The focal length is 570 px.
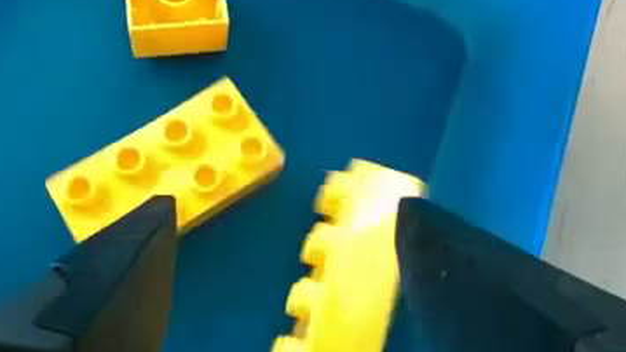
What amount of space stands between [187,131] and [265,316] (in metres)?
0.062

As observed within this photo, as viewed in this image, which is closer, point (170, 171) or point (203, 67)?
point (170, 171)

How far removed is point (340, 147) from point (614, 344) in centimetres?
14.0

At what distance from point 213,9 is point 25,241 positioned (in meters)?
0.096

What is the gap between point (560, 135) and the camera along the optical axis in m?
0.137

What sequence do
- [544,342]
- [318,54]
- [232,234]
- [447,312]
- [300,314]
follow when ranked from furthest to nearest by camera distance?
1. [318,54]
2. [232,234]
3. [300,314]
4. [447,312]
5. [544,342]

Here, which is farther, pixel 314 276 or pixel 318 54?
pixel 318 54

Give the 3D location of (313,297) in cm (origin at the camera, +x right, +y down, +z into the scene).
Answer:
(-0.1, 3.2, 15.7)

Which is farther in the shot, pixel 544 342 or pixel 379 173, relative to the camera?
pixel 379 173

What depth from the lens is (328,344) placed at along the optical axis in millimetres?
150

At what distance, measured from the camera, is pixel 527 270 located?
3.14 inches

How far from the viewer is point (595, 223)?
0.678 feet

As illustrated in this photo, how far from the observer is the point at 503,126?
172 mm

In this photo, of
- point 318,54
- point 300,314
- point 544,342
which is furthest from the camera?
point 318,54

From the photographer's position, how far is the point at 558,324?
0.066m

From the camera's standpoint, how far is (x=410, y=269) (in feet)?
0.333

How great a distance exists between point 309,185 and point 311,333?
5.5 cm

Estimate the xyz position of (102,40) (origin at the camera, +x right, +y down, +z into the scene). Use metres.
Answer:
(-0.076, -0.048, 0.192)

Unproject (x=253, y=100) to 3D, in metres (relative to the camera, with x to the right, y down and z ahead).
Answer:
(-0.021, -0.027, 0.197)

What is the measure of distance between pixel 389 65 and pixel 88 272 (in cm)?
15.9

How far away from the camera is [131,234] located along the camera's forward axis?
0.085 meters

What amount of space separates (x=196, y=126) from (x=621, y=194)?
0.150 m

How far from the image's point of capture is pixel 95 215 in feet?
0.507
